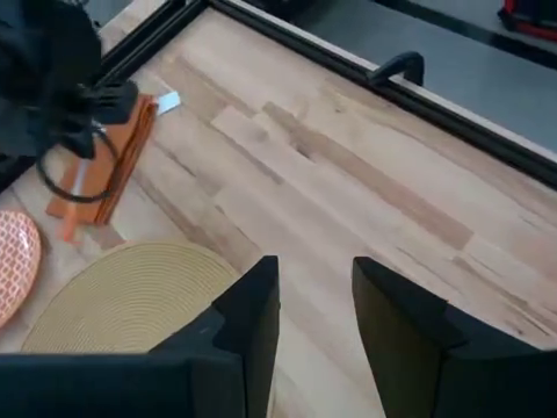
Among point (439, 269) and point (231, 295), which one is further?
point (439, 269)

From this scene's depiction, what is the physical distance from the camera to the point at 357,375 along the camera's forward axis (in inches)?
15.57

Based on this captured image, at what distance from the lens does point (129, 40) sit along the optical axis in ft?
2.43

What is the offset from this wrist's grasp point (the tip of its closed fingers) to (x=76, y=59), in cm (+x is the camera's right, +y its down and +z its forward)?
(-19.8, -15.5, 23.7)

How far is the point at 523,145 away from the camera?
0.45 meters

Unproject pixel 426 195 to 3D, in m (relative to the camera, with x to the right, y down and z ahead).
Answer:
(0.182, -0.016, 0.461)

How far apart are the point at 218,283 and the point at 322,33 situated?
5.537 ft

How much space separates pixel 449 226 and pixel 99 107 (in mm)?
403

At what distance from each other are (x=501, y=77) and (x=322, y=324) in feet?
4.90

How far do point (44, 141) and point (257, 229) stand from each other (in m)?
0.26

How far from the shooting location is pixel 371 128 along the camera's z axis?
1.716ft

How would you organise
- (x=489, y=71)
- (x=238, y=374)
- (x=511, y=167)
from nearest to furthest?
(x=238, y=374) → (x=511, y=167) → (x=489, y=71)

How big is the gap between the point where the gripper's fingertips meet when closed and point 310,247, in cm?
36.4

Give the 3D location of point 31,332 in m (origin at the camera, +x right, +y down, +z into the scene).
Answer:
(-0.339, 0.170, 0.521)

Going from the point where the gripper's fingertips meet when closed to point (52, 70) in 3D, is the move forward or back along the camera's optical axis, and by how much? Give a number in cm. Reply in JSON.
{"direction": "forward", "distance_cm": 22.0}

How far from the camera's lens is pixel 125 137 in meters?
0.63

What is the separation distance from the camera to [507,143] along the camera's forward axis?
0.45 metres

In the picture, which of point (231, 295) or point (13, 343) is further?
point (13, 343)

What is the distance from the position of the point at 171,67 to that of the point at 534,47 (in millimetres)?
1515

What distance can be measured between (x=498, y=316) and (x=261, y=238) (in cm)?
28.2

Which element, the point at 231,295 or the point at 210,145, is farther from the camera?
the point at 210,145

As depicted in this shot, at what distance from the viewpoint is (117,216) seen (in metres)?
0.57

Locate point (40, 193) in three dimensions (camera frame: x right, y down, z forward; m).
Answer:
(-0.402, -0.026, 0.639)

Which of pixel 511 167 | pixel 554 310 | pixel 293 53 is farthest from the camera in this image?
pixel 293 53

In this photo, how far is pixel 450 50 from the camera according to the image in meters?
1.59

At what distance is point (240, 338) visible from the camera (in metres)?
0.06

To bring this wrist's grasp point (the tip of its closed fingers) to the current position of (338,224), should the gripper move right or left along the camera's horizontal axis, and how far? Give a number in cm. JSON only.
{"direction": "right", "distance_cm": 6.3}
